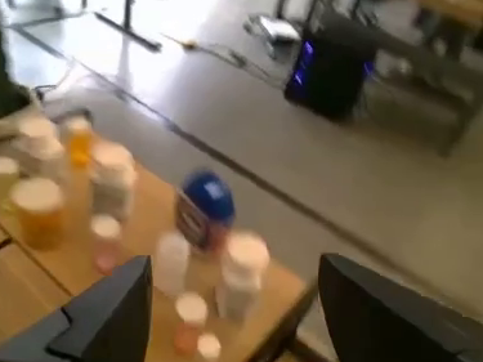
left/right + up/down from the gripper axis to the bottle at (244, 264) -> 0.026 meters to the right, 0.131 meters down
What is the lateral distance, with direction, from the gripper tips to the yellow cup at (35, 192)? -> 0.180 meters to the left
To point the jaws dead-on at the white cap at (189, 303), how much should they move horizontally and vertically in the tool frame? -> 0.022 meters to the left, 0.155 meters down
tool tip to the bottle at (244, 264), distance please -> 0.270 meters
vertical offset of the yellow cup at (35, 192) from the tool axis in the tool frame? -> 0.086 meters down
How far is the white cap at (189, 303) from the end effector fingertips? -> 0.262 meters
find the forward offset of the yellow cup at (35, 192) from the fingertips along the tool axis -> 0.300 meters
